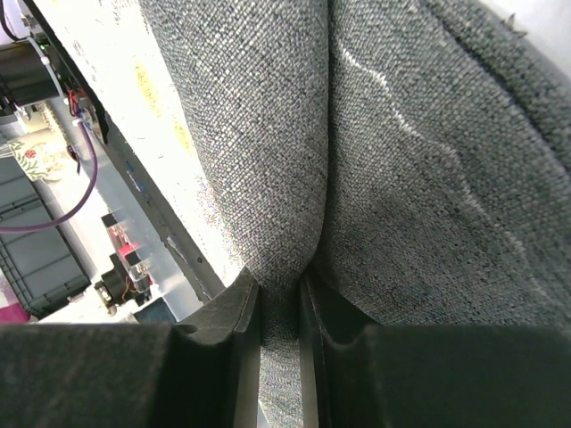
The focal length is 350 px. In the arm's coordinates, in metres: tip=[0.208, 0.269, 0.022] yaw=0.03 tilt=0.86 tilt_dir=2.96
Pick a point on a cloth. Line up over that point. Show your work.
Cloth: pixel (384, 140)
Going straight down, the gripper lands at: (290, 257)
Offset right in the picture ≈ 0.033 m
Offset up in the picture ≈ 0.069 m
Picture right, in the arm's axes = (cos(yaw), sin(yaw)) = (cos(0.03), sin(0.03)) = (1.000, 0.030)
Picture up, in the arm's axes = (-sin(yaw), cos(yaw)) = (-0.030, 1.000)
Move = offset right * picture right + offset up * picture up = 0.033 * (1.000, 0.030) + 0.069 * (-0.030, 1.000) = (0.031, 0.070) m
Target = tip + move = (0.208, 0.269) + (0.031, 0.070) = (0.239, 0.339) m
Length of the move = sqrt(0.031^2 + 0.070^2) = 0.077 m
Lined up already (within 0.02 m)? 0.077 >= 0.02, so no
